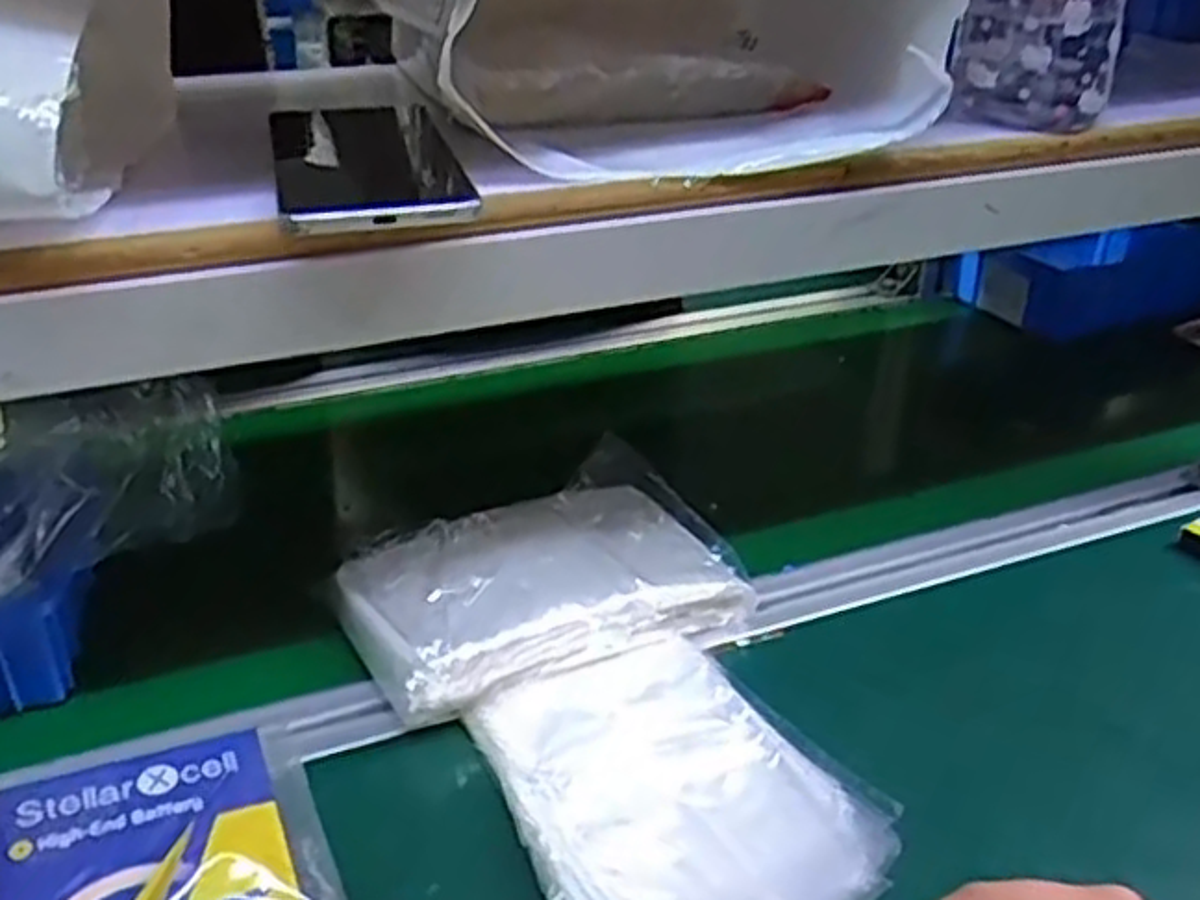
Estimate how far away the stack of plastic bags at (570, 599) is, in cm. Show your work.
Edges: (365, 668), (684, 517)
Physical size ≈ 18.3 cm
Size in the image = √((684 − 365)² + (668 − 517)²) = 353 px
Focal length ≈ 1100 px
Depth = focal length × physical size ÷ size in the image = 1100 × 18.3 ÷ 353 = 57.0 cm
